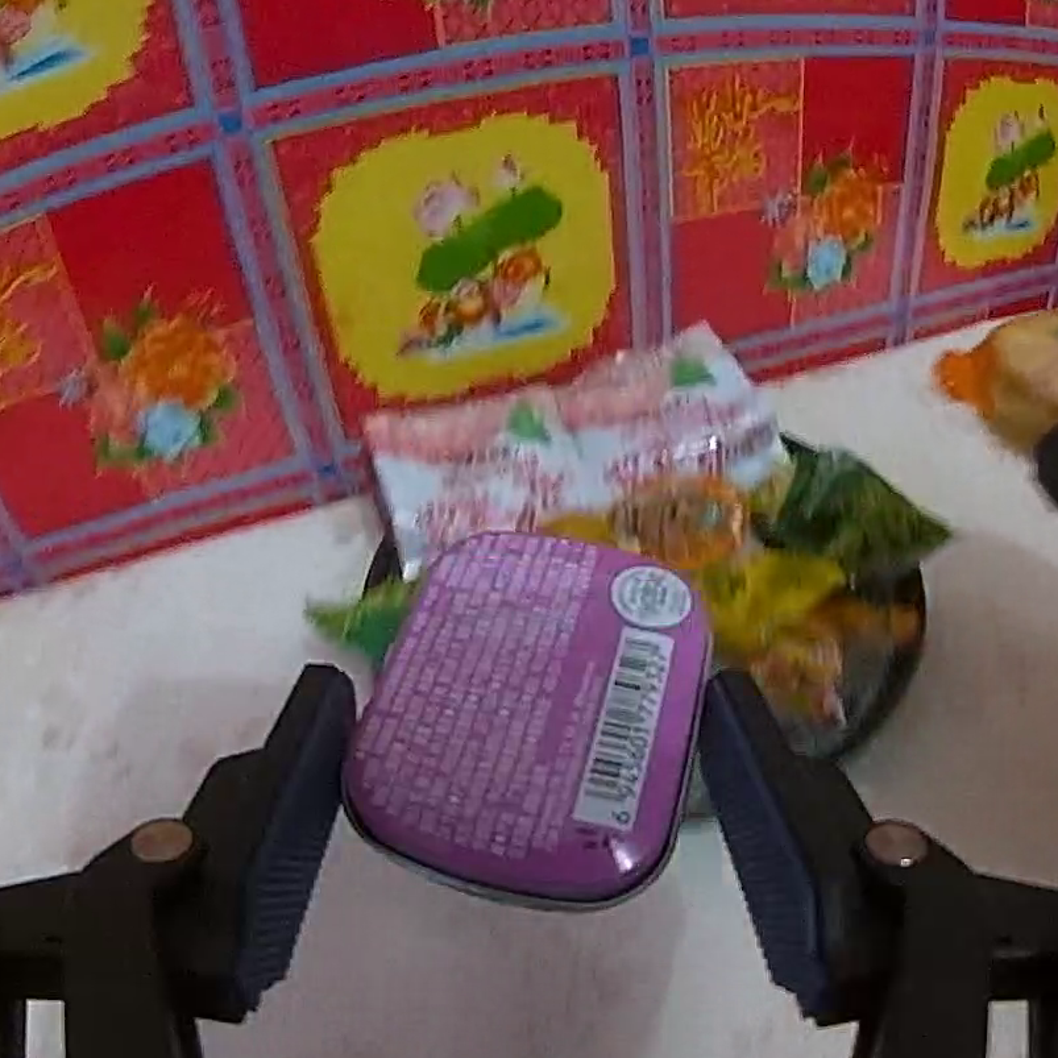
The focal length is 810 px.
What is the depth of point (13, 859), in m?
0.194
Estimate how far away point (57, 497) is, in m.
0.290
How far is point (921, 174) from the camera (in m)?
0.333
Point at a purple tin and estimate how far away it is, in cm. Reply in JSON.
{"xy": [521, 752], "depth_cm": 10.3}
